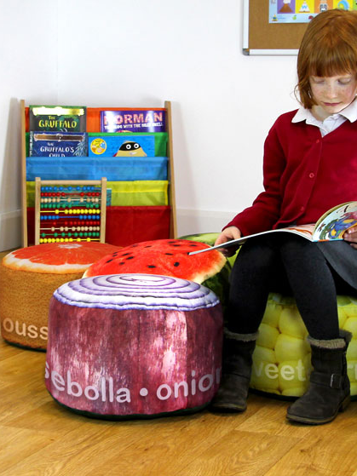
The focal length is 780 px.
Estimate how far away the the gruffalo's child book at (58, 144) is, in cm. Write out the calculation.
Edge pixels: (29, 144), (87, 144)
True size ≈ 25.0 cm
Apparent size = 87 - 29 = 58 px
Distance from the camera = focal length × true size / apparent size = 780 × 25.0 / 58 = 336.2 cm
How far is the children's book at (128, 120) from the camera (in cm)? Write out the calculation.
Edge pixels: (100, 121), (165, 120)
True size ≈ 28.8 cm
Apparent size = √((165 - 100)² + (121 - 120)²) = 65 px
Distance from the camera = focal length × true size / apparent size = 780 × 28.8 / 65 = 345.6 cm
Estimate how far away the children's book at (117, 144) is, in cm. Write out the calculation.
Edge pixels: (88, 145), (154, 146)
True size ≈ 29.0 cm
Apparent size = √((154 - 88)² + (146 - 145)²) = 66 px
Distance from the camera = focal length × true size / apparent size = 780 × 29.0 / 66 = 342.7 cm
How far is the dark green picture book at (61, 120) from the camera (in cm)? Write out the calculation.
Edge pixels: (29, 118), (86, 119)
True size ≈ 24.5 cm
Apparent size = √((86 - 29)² + (119 - 118)²) = 57 px
Distance from the camera = focal length × true size / apparent size = 780 × 24.5 / 57 = 335.3 cm
